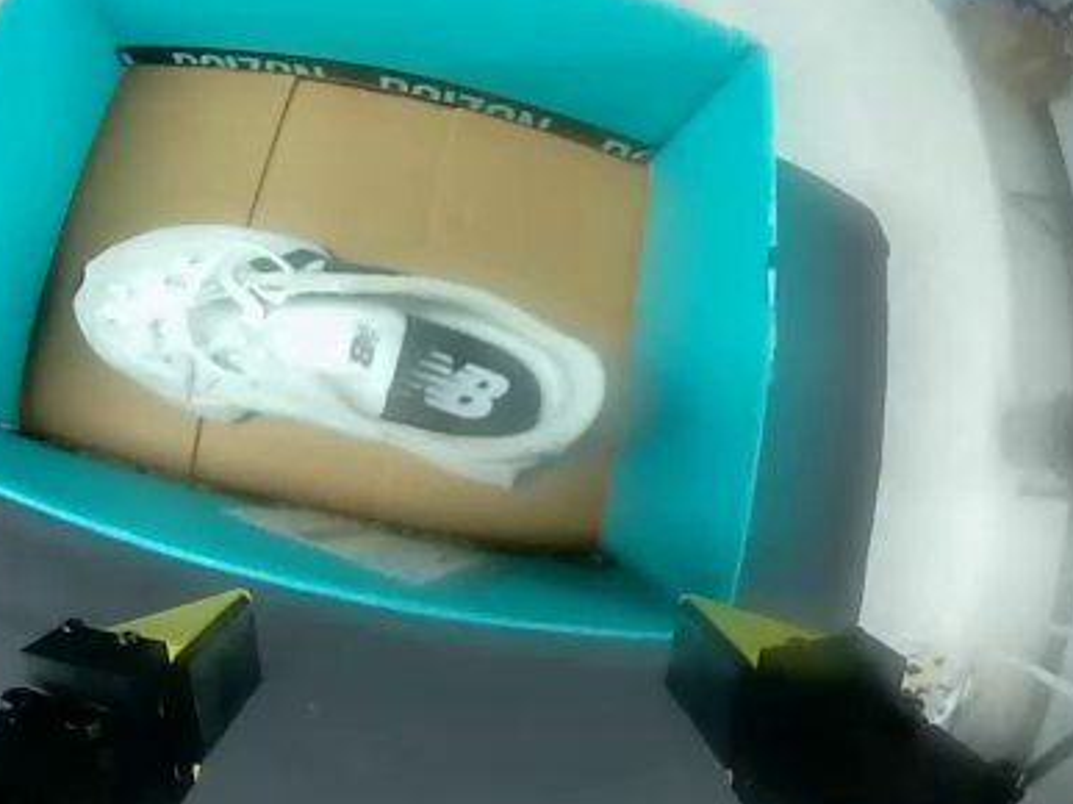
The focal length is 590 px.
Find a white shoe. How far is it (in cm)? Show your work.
Pixel: (234, 322)
Edge pixels: (321, 424), (356, 270)
Size in the image = √((356 - 321)² + (424 - 270)²) = 158 px
Actual size ≈ 7.1 cm
Depth = focal length × actual size / size in the image = 590 × 7.1 / 158 = 26.5 cm
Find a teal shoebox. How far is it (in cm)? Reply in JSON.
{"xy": [425, 9], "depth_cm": 26.6}
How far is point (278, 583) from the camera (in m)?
0.184
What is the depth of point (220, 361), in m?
0.256
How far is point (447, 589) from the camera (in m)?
0.220
